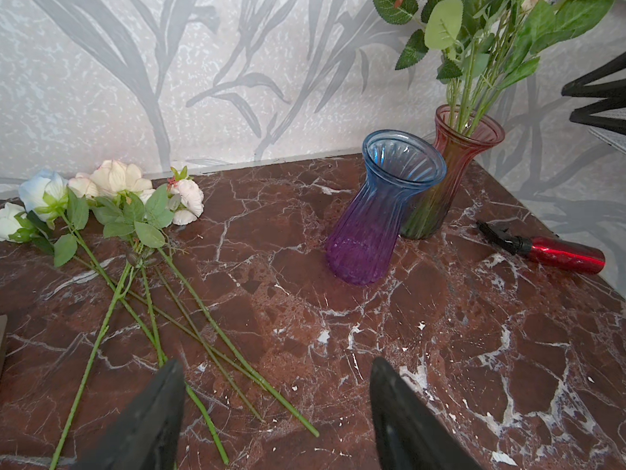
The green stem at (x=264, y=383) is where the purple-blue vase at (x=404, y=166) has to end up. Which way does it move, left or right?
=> left
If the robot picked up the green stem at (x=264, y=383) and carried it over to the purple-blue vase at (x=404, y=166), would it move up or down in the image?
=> up
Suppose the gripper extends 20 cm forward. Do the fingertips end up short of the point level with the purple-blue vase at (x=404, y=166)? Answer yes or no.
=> Yes.
